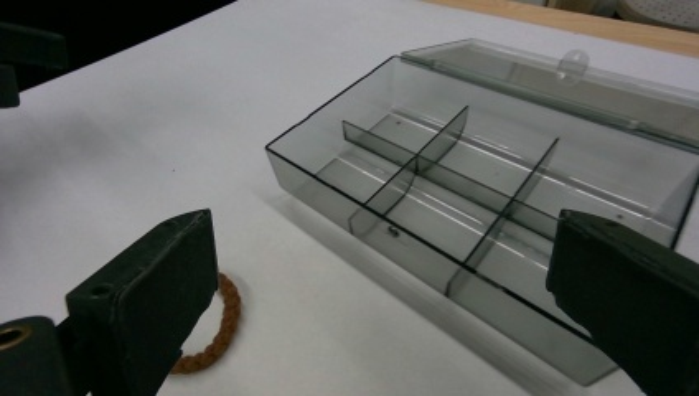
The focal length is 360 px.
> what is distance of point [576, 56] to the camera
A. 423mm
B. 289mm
B. 289mm
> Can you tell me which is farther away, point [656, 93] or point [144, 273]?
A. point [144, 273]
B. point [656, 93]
B. point [656, 93]
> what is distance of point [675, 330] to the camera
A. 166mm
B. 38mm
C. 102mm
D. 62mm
D. 62mm
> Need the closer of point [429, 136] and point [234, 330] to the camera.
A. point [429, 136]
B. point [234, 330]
B. point [234, 330]
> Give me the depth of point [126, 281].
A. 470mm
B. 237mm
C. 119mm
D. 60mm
D. 60mm
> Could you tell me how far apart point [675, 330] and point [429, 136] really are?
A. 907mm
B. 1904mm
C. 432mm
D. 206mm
D. 206mm
